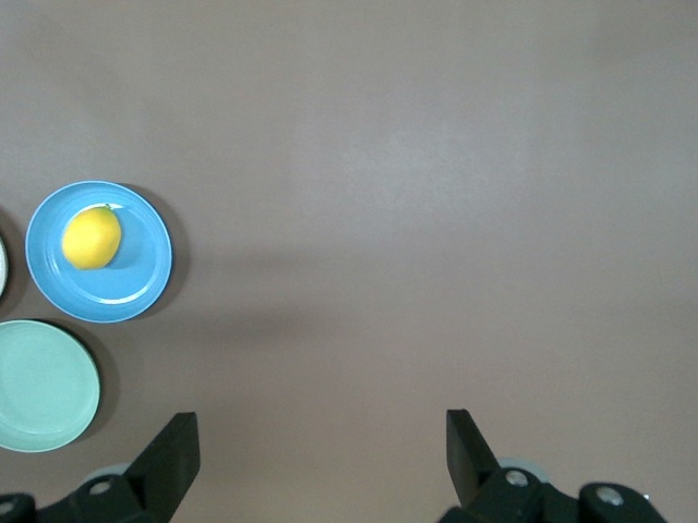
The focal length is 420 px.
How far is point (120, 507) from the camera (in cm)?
9.5
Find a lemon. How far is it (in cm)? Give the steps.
Location: (91, 242)
Edges: (91, 208), (91, 268)
Apparent size = 268 - 208 = 60 px
Actual size ≈ 8.0 cm
Depth = focal length · actual size / apparent size = 420 · 8.0 / 60 = 56.0 cm
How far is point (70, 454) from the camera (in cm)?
65.4
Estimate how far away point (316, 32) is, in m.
0.573
